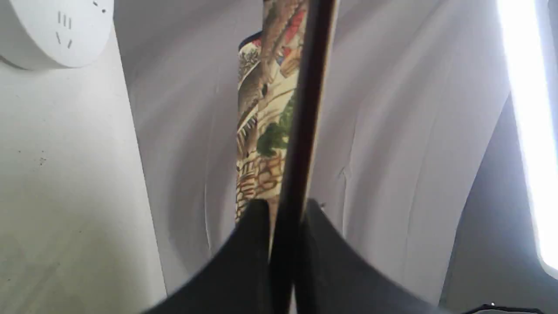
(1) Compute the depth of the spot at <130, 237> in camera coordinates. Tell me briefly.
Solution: Estimated at 16.9 in.
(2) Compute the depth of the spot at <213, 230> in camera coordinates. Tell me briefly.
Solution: Estimated at 57.3 in.
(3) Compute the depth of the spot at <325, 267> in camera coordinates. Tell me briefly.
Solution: Estimated at 3.1 in.
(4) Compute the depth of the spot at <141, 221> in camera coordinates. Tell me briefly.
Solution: Estimated at 18.1 in.
